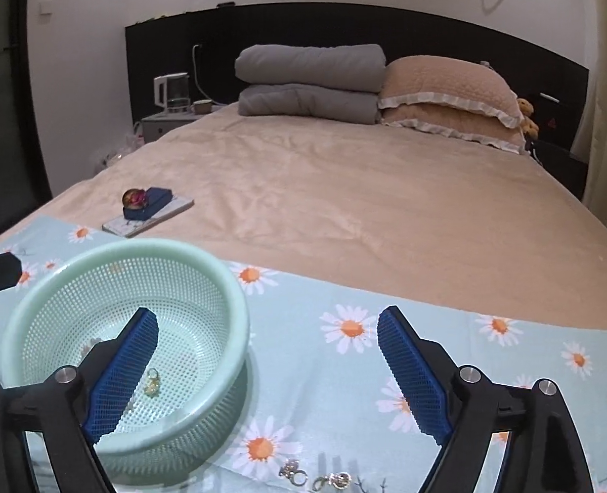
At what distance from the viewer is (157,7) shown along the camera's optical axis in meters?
1.43

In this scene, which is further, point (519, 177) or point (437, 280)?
point (519, 177)

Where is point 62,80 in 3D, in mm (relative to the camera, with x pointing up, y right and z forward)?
(946, -1350, 1191)

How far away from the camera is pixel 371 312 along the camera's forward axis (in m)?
0.32

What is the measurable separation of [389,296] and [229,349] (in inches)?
8.37

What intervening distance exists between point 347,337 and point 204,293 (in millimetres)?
143

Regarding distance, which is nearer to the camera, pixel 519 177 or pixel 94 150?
pixel 519 177

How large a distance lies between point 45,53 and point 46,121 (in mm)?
409

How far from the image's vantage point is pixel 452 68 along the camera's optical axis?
1.09 m

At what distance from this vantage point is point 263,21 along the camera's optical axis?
4.532 ft

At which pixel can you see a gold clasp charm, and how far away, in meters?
(335, 480), 0.181 meters

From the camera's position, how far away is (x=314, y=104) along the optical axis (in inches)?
46.95

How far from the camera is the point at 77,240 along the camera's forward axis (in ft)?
1.31

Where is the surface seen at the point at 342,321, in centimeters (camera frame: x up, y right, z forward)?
(-7.6, 4.0, 31.1)

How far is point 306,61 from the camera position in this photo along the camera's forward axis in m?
1.12

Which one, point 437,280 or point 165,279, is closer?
point 165,279

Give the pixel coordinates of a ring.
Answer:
(296, 476)

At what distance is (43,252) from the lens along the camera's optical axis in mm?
364

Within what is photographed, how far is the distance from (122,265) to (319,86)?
3.793 ft
